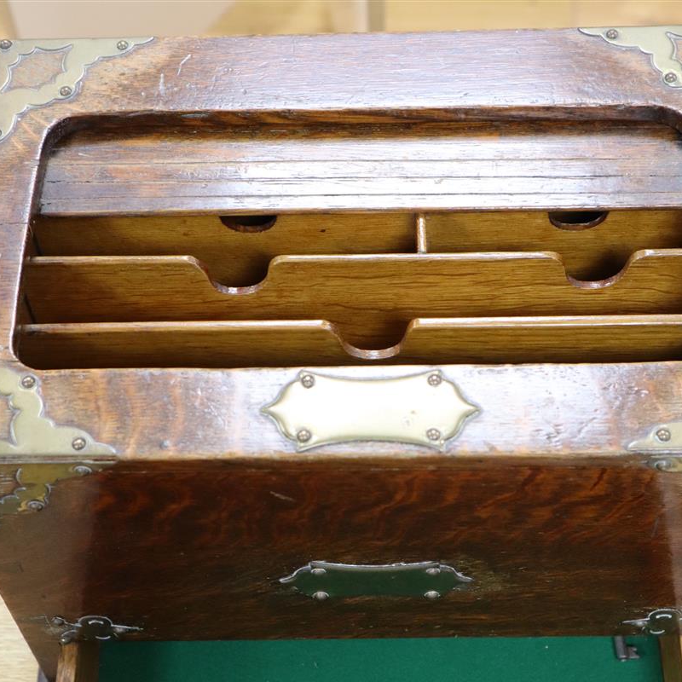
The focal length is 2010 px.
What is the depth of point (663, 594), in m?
0.886
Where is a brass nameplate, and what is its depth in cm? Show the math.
Position in the image: (369, 410)
Opposite edges: (261, 410), (477, 410)
Apparent size = 477 - 261 = 216 px
Physical size ≈ 8.6 cm
Distance = focal length · physical size / apparent size = 2010 · 8.6 / 216 = 80.0 cm
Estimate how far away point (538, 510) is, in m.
0.820
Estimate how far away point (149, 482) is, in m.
0.800
